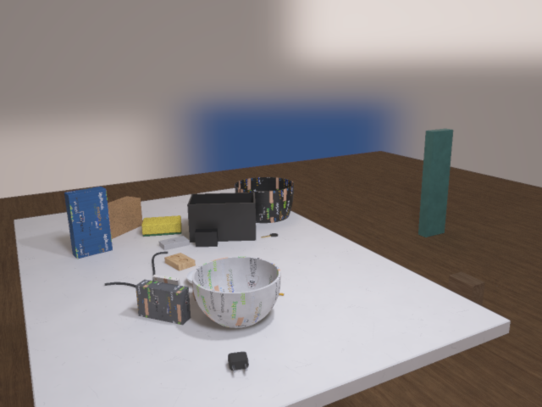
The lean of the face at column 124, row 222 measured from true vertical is 0°.
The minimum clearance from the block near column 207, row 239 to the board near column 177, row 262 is 0.08 m.
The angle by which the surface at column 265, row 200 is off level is 87°.
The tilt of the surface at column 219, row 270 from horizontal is 84°.
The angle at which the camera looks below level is 16°.
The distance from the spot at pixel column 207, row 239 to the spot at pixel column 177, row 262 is 0.15 m.
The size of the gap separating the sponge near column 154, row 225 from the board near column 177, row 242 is 0.06 m.
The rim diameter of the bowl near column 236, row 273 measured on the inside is 0.17 m.
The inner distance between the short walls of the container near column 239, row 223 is 0.18 m.
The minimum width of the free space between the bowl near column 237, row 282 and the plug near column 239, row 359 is 0.08 m.
